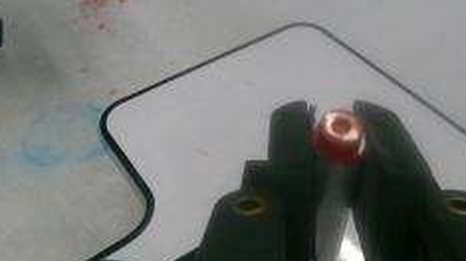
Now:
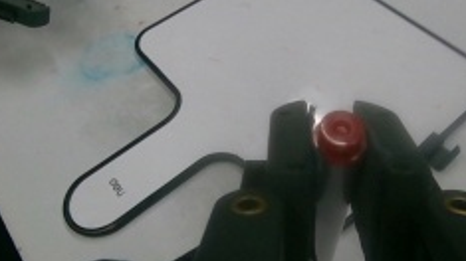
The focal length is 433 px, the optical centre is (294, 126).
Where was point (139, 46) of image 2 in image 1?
[106, 123]
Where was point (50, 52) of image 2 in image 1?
out of view
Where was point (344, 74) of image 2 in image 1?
hidden
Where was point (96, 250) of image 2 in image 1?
out of view
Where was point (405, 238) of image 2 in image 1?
on the gripper
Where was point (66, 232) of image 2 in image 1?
out of view
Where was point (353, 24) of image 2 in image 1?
hidden
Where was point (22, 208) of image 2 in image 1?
out of view
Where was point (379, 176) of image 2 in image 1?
on the gripper
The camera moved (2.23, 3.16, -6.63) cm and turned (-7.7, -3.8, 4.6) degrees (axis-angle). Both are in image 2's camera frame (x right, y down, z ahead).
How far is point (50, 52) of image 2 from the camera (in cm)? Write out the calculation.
In image 1: out of view, so can't triangulate
Estimated depth ~ 31.1 cm
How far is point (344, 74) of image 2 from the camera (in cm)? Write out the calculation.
In image 1: hidden, so can't triangulate
Estimated depth ~ 28.1 cm
